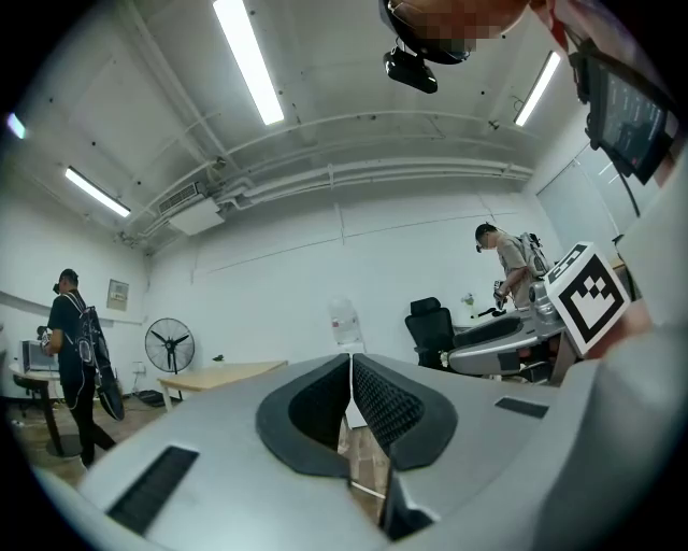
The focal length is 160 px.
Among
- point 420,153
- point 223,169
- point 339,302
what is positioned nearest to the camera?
point 339,302

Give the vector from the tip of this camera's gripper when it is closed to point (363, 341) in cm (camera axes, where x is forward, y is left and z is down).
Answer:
(158.7, -17.9, 67.6)

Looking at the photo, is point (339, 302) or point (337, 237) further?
point (337, 237)

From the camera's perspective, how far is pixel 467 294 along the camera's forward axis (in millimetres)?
1578

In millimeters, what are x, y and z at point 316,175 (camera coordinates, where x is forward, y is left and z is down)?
(1716, 355, -1167)

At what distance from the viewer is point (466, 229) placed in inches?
77.38

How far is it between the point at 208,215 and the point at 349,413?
9.981 ft

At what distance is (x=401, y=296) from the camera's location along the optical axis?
1.802 m

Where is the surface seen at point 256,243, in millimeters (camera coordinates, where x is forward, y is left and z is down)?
(2159, 1314, -458)

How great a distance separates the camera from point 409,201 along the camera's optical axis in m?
2.158

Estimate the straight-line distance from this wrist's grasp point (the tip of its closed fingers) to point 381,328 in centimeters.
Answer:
173.9

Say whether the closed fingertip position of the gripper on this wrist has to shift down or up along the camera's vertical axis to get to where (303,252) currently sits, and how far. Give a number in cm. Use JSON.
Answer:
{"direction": "up", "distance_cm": 35.0}

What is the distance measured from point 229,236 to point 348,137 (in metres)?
2.433

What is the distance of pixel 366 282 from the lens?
73.96 inches

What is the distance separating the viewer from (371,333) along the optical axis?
1.716 meters

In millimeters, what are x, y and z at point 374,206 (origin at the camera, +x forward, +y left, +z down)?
(2175, -393, -979)

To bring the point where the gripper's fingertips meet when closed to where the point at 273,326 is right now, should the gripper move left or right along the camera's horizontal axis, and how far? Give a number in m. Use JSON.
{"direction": "left", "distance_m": 0.891}

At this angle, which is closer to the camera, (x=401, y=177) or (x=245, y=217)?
(x=401, y=177)

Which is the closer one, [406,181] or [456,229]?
[456,229]

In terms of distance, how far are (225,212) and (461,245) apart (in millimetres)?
3443

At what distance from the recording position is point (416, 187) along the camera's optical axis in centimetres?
222.8

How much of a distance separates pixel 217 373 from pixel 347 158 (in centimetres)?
317.2

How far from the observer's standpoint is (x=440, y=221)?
6.661 ft

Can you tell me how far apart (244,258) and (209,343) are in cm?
134.1

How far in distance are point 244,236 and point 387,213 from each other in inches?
84.71

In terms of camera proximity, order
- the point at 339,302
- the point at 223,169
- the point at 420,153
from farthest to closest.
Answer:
the point at 420,153 → the point at 223,169 → the point at 339,302

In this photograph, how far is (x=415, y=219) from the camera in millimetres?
2066
